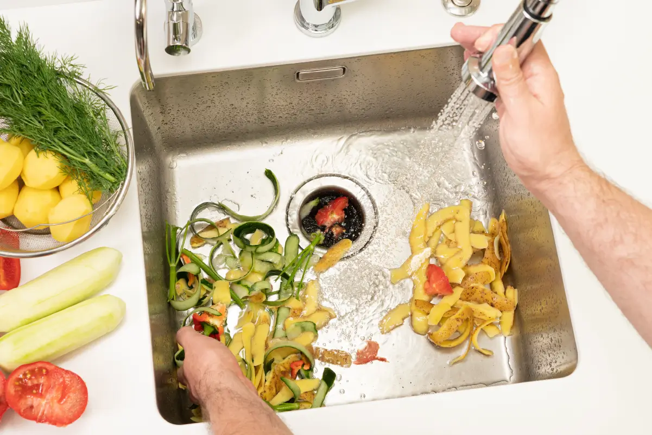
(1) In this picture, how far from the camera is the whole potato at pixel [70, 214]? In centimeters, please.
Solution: 75.2 centimeters, roughly.
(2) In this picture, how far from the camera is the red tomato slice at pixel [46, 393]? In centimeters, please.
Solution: 72.8 centimeters, roughly.
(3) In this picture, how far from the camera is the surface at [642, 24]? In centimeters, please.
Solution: 88.1 centimeters, roughly.
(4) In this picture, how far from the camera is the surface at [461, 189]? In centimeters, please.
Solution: 99.1 centimeters, roughly.
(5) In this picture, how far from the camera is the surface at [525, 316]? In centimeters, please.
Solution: 92.6 centimeters, roughly.
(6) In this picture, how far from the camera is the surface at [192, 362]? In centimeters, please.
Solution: 81.3 centimeters, roughly.
